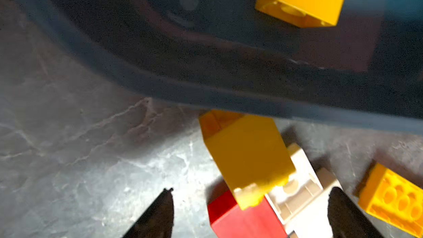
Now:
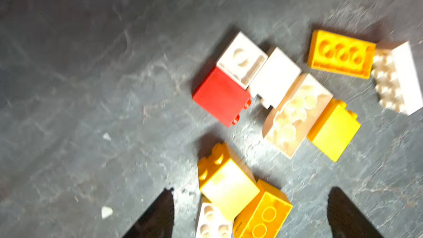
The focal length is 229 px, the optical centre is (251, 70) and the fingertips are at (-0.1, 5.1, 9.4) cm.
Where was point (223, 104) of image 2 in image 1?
out of view
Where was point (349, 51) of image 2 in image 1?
[408, 198]
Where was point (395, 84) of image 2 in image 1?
out of view
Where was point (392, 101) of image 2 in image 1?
out of view
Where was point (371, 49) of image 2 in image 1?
out of view
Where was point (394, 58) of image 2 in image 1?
out of view
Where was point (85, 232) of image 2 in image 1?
out of view
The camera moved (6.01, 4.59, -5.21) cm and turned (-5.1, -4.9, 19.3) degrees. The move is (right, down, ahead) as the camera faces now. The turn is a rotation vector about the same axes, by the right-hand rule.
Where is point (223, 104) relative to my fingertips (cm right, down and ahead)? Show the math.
Same point in image 1: out of view, so can't triangulate
Depth ≈ 18.7 cm
Right of the camera ≈ -2.3 cm
Down from the camera ≈ 2.5 cm
From the fingertips = (right, down, depth) − fingertips = (-2.3, 2.5, 18.7) − (-0.1, 5.1, 9.4) = (-2.2, -2.6, 9.3) cm
If I closed now, would that point be between the fingertips? no
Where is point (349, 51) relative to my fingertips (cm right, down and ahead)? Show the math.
Same point in image 1: (408, 198)
Lens distortion: small
Corrected for the turn = (408, 198) rotated by (5.1, 4.9, -19.3) degrees = (464, 118)
Parallax in x = 464 − 349 = 115 px
Pixels from centre = 464 − 251 = 213 px
Depth = (focal length × move right − pixels from centre × move ahead) ÷ parallax = (229 × 6.01 − 213 × (-5.21)) ÷ 115 = (1376.29 − (-1109.73)) ÷ 115 = 2486.02 ÷ 115 = 21.6 cm
Right of the camera ≈ 9.4 cm
Down from the camera ≈ -1.7 cm
From the fingertips = (right, down, depth) − fingertips = (9.4, -1.7, 21.6) − (-0.1, 5.1, 9.4) = (9.5, -6.8, 12.2) cm
If I closed now, would that point be between the fingertips? no
